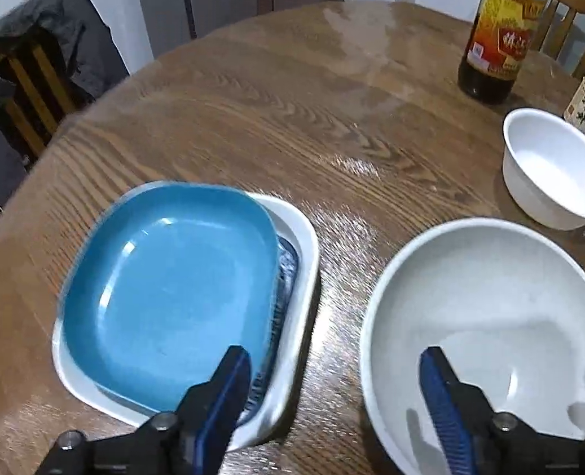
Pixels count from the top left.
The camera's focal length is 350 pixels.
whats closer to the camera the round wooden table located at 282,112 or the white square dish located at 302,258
white square dish
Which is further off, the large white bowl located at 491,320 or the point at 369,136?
point at 369,136
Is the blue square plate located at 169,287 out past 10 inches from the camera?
no
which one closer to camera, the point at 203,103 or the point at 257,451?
point at 257,451
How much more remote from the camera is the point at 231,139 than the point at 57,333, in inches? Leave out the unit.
4.6
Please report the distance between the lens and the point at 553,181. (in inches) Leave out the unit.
9.4
